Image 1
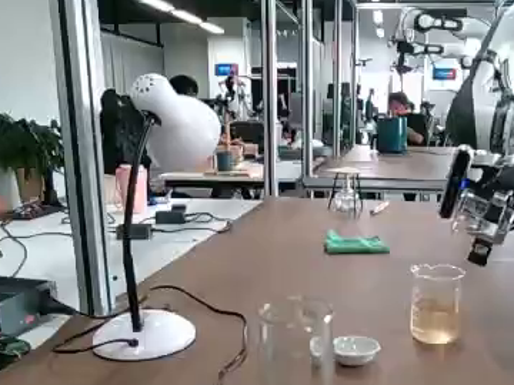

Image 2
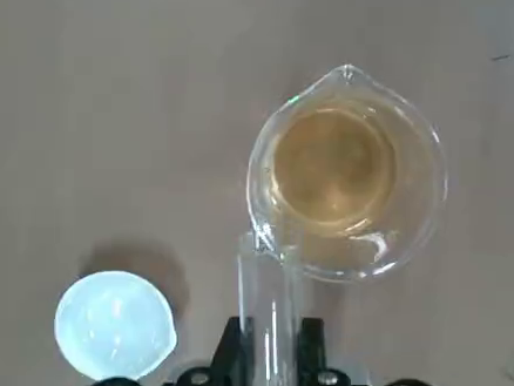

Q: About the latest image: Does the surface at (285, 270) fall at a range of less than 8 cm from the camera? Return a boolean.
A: False
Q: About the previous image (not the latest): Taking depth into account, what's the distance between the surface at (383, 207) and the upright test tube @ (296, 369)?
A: About 171.4 cm.
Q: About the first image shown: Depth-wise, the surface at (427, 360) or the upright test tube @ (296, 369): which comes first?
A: The upright test tube @ (296, 369).
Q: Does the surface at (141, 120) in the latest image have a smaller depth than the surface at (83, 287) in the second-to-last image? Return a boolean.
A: True
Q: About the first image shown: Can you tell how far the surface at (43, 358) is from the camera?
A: About 74.7 cm.
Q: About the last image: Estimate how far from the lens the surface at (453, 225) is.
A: About 27.1 cm.
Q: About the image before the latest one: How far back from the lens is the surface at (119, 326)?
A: About 79.5 cm.
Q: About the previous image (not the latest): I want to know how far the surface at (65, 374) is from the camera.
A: About 70.0 cm.
